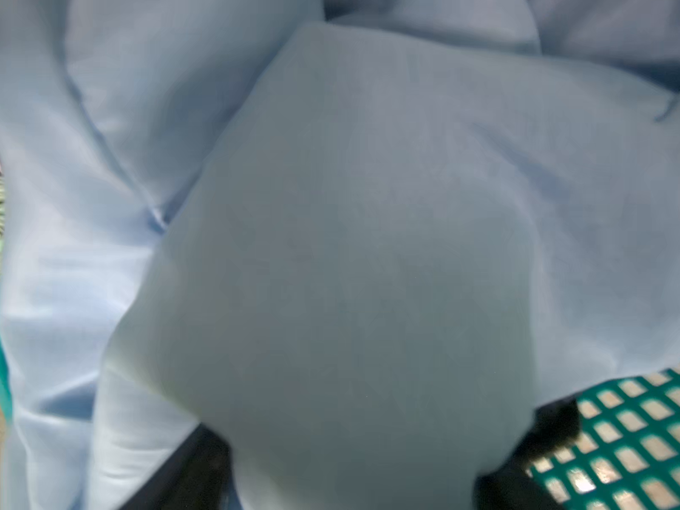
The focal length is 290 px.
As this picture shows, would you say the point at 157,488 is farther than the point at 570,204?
No

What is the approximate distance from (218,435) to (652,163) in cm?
12.4

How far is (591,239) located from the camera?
78 mm

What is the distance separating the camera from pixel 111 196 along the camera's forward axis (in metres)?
0.080

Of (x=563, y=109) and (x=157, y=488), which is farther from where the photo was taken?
(x=563, y=109)

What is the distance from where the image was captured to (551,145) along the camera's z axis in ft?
0.249

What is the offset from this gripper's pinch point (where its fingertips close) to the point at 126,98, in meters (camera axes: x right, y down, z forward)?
(-0.049, -0.085, -0.027)

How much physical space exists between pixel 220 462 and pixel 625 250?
4.55 inches

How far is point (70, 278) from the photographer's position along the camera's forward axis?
97 mm

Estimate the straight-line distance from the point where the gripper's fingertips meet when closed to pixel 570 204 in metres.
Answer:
0.091

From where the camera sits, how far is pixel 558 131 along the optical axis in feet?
0.250

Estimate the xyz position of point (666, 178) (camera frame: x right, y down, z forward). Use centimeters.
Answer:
(8.0, -1.8, 7.1)

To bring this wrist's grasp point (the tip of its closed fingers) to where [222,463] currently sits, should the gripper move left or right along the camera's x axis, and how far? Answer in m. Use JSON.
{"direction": "left", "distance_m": 0.027}

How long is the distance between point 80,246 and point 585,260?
0.494 feet

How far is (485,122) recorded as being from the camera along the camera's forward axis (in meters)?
0.075

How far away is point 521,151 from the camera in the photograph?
0.249 ft

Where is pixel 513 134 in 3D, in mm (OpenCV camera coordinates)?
(45, -29, 75)

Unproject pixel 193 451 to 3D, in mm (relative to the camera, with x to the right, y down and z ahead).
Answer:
(-34, 42, 66)

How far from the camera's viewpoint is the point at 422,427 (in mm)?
74

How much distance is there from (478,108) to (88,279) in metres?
0.134

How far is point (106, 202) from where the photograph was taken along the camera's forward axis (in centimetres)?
8.1

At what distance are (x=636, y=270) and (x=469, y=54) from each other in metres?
0.069
